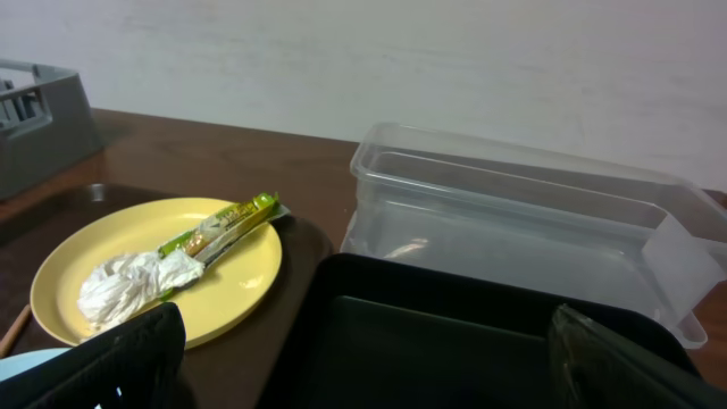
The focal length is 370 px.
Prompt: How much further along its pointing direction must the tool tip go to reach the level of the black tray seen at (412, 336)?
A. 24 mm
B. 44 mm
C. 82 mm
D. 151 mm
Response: D

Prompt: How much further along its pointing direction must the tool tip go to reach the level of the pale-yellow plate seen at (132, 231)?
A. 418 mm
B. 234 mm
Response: B

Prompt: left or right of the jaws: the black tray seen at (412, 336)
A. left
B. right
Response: B

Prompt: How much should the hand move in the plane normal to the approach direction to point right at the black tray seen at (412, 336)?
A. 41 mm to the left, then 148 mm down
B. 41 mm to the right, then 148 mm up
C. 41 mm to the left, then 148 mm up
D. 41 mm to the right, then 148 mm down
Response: D

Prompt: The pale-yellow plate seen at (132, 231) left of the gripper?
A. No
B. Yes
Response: B

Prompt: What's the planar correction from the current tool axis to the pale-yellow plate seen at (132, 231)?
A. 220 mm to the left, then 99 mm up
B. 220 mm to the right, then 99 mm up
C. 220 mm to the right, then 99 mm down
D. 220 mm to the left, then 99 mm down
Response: D

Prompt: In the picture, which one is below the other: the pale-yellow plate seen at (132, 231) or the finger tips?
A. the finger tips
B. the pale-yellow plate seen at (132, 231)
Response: A

